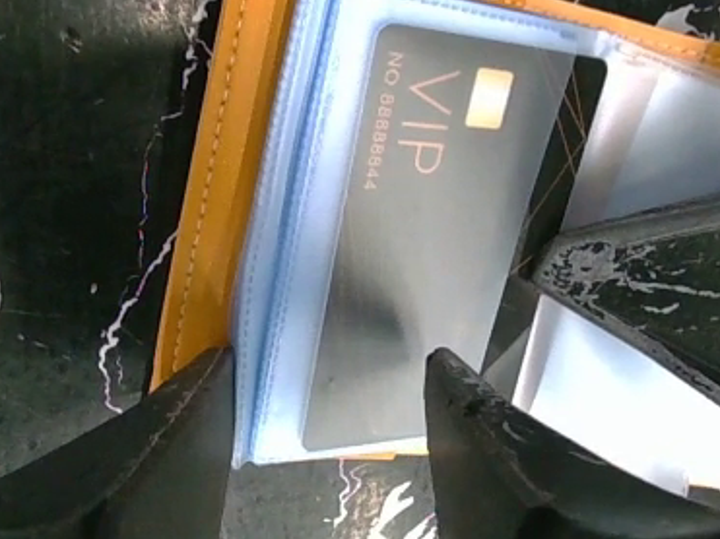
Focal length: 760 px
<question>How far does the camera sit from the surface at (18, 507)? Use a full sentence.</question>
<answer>The surface at (18, 507) lies at roughly 6.9cm from the camera.</answer>
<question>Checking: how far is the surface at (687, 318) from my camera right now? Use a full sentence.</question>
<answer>The surface at (687, 318) sits 14.8cm from the camera.</answer>
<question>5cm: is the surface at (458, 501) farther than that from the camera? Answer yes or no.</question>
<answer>yes</answer>
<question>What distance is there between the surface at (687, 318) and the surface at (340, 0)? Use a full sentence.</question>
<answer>Taking depth into account, the surface at (687, 318) and the surface at (340, 0) are 8.9cm apart.</answer>
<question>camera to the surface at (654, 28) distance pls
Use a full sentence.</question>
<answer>Relative to the camera, the surface at (654, 28) sits at a depth of 15.5cm.</answer>
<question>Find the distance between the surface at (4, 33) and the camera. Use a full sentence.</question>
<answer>The surface at (4, 33) lies at roughly 11.5cm from the camera.</answer>
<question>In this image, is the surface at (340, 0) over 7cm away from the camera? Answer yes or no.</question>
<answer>yes</answer>
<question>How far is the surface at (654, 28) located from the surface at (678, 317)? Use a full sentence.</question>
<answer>From the surface at (654, 28) to the surface at (678, 317) it is 5.9cm.</answer>
